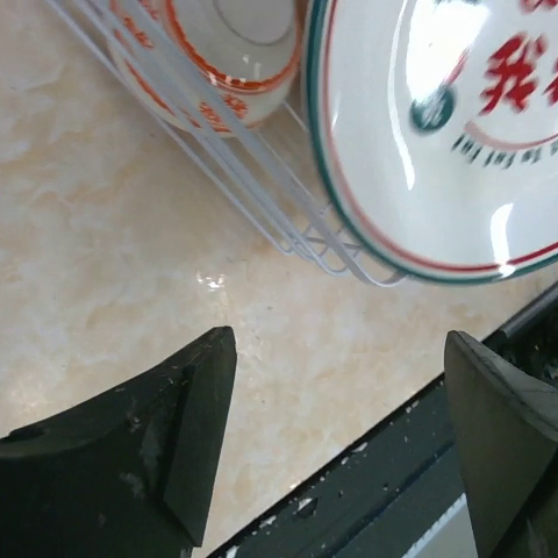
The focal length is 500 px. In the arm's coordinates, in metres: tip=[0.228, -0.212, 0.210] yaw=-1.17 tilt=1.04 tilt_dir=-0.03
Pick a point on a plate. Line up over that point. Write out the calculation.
Plate: pixel (510, 113)
Going straight down, the gripper lands at: (147, 318)
Gap right in the picture ≈ 0.076 m
Gap up in the picture ≈ 0.084 m
Picture right, in the arm's axes = (cos(yaw), sin(yaw)) = (cos(-1.17), sin(-1.17)) = (0.390, -0.921)
Picture up, in the arm's axes = (-sin(yaw), cos(yaw)) = (0.921, 0.390)
Move = gap right · picture right + gap up · picture up = 0.076 · (0.390, -0.921) + 0.084 · (0.921, 0.390) = (0.107, -0.037) m
Target = tip + move = (0.228, -0.212) + (0.107, -0.037) = (0.335, -0.249) m
Distance to move = √(0.107² + (-0.037)²) = 0.113 m
Already lined up (within 0.02 m)? 0.113 ≥ 0.02, so no
